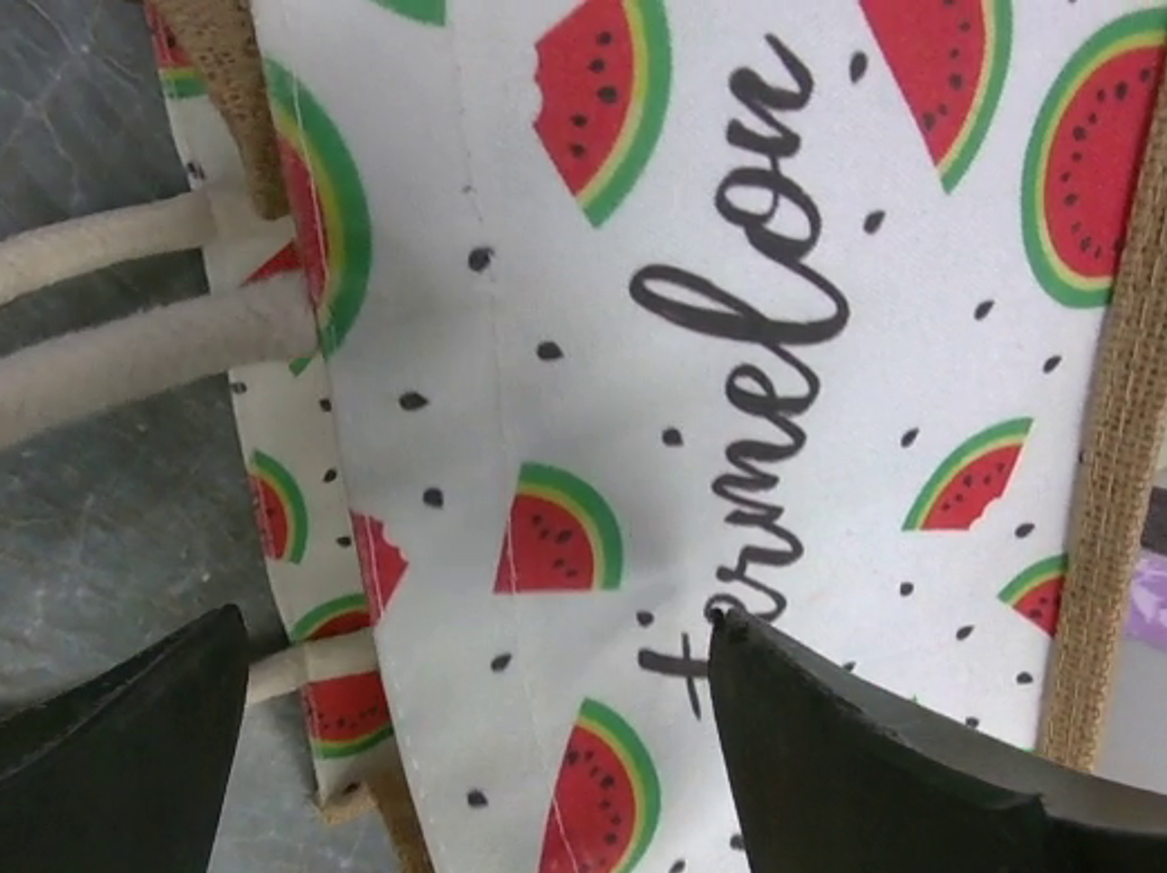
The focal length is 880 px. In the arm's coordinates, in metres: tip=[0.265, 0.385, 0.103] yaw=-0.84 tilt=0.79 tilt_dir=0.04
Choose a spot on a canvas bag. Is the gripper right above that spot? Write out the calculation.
Canvas bag: at (469, 77)
Where the gripper would land: (475, 638)
Error right in the image ≈ -0.011 m
Error up in the image ≈ 0.084 m
Image right, in the arm's axes = (cos(yaw), sin(yaw)) = (cos(-0.84), sin(-0.84)) = (0.667, -0.745)
Image up, in the arm's axes = (-sin(yaw), cos(yaw)) = (0.745, 0.667)
Move = error right * image right + error up * image up = -0.011 * (0.667, -0.745) + 0.084 * (0.745, 0.667) = (0.055, 0.064) m
Goal = tip + move = (0.265, 0.385) + (0.055, 0.064) = (0.320, 0.449) m
Length of the move = sqrt(0.055^2 + 0.064^2) = 0.084 m
Lined up (within 0.02 m)? 0.084 >= 0.02, so no
